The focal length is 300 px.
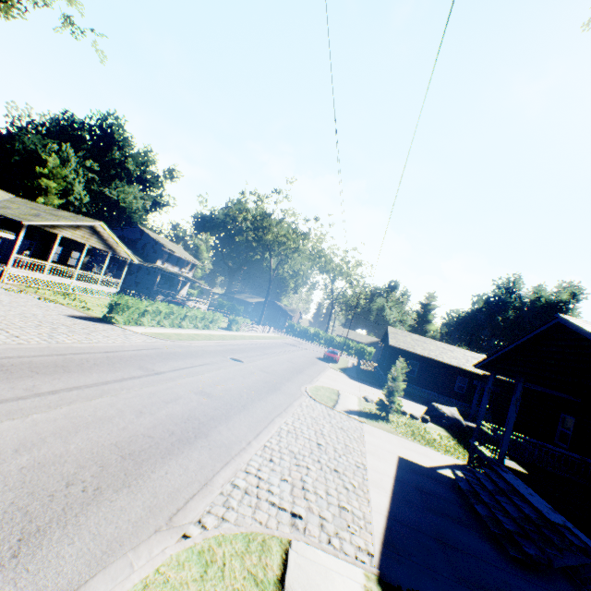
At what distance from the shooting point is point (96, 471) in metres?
5.64

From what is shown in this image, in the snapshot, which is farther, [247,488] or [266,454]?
[266,454]

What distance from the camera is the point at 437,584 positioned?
5633mm

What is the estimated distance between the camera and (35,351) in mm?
10430

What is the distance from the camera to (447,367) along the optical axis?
3144cm

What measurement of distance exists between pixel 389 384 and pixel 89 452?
616 inches

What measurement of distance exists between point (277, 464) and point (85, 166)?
6331 centimetres

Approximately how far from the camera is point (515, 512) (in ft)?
27.2

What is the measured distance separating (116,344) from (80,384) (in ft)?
19.3

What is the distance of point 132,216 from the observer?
5519 centimetres

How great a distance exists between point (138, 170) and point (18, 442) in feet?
232

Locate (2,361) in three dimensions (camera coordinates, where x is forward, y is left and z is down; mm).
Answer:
(8852, 8782, 1978)

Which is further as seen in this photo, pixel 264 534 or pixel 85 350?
pixel 85 350

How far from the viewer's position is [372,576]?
5.19 meters

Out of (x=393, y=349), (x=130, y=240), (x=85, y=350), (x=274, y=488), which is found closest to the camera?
(x=274, y=488)

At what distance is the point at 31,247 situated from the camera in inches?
1043

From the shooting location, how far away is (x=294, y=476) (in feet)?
25.3

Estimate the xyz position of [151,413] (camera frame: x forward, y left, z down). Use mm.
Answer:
(8680, 4218, 3458)

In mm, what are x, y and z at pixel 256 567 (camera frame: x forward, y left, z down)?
(4598, 611, 4231)

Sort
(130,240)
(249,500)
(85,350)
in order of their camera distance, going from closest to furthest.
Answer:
(249,500), (85,350), (130,240)

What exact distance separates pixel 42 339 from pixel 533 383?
69.3 feet

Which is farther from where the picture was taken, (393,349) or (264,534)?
(393,349)

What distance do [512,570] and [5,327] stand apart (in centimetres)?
1801
